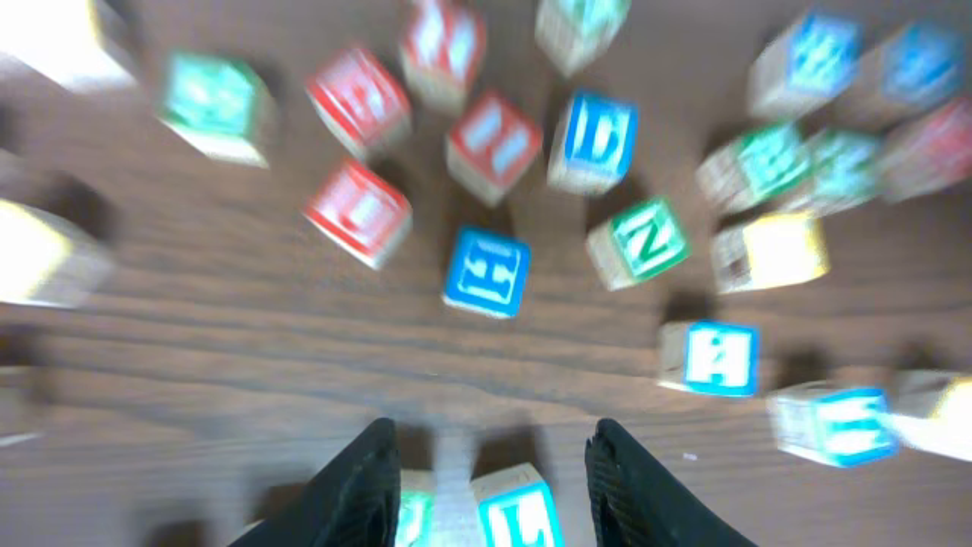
Which direction should the blue block at pixel <720, 344> be nudged, left or right, to bring it sideways toward the wooden block at pixel <511, 493> in the picture? Answer in JSON.
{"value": "left"}
If x-coordinates increased from the right edge toward the left edge, would the blue block at pixel <720, 344> have a lower x-coordinate than the wooden block at pixel <511, 493>? Answer in JSON.
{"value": "yes"}
If each object's y is its pixel distance from the top edge of the image, which is farther from zero, the wooden block at pixel <511, 493> or the blue-edged cube at pixel <491, 257>? Answer in JSON.
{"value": "the wooden block"}
Suppose the image is rotated 180 degrees. Which of the blue-edged cube at pixel <491, 257> or the blue block at pixel <720, 344> would end up nearer the bottom edge? Answer in JSON.
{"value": "the blue-edged cube"}
